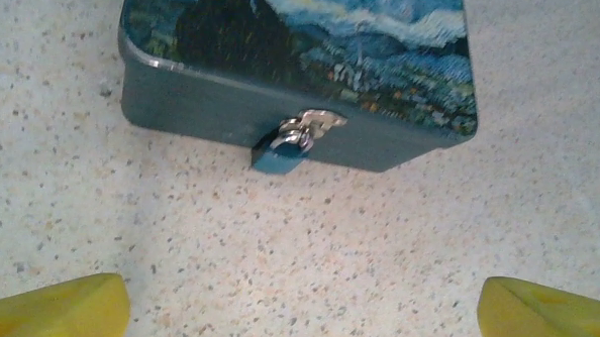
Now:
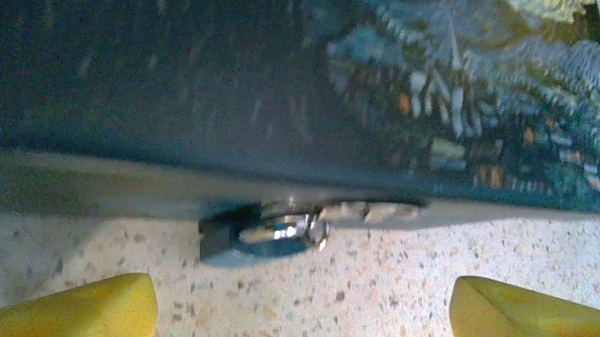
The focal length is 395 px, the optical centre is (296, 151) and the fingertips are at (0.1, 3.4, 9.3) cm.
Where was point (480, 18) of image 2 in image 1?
[377, 44]
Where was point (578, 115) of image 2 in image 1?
[435, 90]
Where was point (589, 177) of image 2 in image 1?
[436, 117]
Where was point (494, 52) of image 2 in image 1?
[383, 58]
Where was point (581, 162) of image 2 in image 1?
[431, 110]
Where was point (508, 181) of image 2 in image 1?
[380, 110]
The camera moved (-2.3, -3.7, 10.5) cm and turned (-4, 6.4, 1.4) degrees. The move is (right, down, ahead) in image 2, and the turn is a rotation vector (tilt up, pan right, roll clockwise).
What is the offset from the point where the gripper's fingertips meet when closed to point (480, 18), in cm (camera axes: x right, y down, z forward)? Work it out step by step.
Match in image 1: (377, 44)
Lens distortion: small
Corrected for the turn = (377, 44) rotated by (4, -6.4, -1.4) degrees = (330, 14)
Disparity in x = 330 − 480 = -150 px
Pixels from centre = 330 − 296 = 34 px
Depth = (focal length × move right − pixels from centre × move ahead) / disparity = (395 × (-2.3) − 34 × 10.5) / (-150) = (-908.5 − 357) / (-150) = -1265.5 / (-150) = 8.4 cm
Right of the camera = (x − centre x) × depth / focal length = (480 − 296) × 8.4 / 395 = 3.9 cm
Down from the camera = (y − centre y) × depth / focal length = (18 − 151) × 8.4 / 395 = -2.8 cm
Offset = (right, down, depth) − fingertips = (3.9, -2.8, 8.4) − (0.1, 3.4, 9.3) = (3.8, -6.2, -0.9) cm
Between the fingers? no
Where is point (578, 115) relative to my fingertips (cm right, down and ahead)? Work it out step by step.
Match in image 1: (435, 90)
Lens distortion: small
Corrected for the turn = (435, 90) rotated by (4, -6.4, -1.4) degrees = (387, 61)
Disparity in x = 387 − 578 = -191 px
Pixels from centre = 387 − 296 = 91 px
Depth = (focal length × move right − pixels from centre × move ahead) / disparity = (395 × (-2.3) − 91 × 10.5) / (-191) = (-908.5 − 955.5) / (-191) = -1864 / (-191) = 9.8 cm
Right of the camera = (x − centre x) × depth / focal length = (578 − 296) × 9.8 / 395 = 7.0 cm
Down from the camera = (y − centre y) × depth / focal length = (115 − 151) × 9.8 / 395 = -0.9 cm
Offset = (right, down, depth) − fingertips = (7.0, -0.9, 9.8) − (0.1, 3.4, 9.3) = (6.9, -4.3, 0.5) cm
Between the fingers? no
